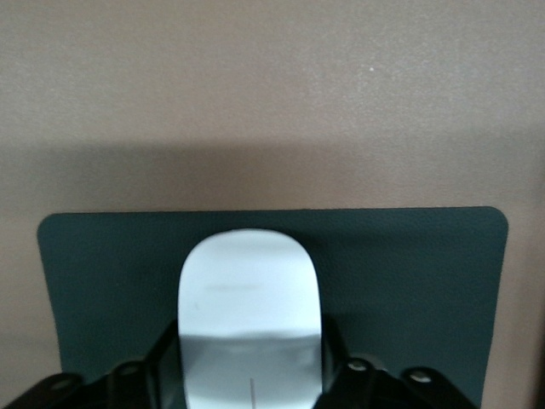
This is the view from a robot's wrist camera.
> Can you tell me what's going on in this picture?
A white computer mouse sits on a dark green mouse pad, with black gripper fingers on either side of it.
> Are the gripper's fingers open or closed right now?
Open, on either side of an object
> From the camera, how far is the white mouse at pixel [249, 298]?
Approximately 13.7 cm.
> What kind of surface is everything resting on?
A plain beige tabletop
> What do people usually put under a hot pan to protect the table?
A trivet
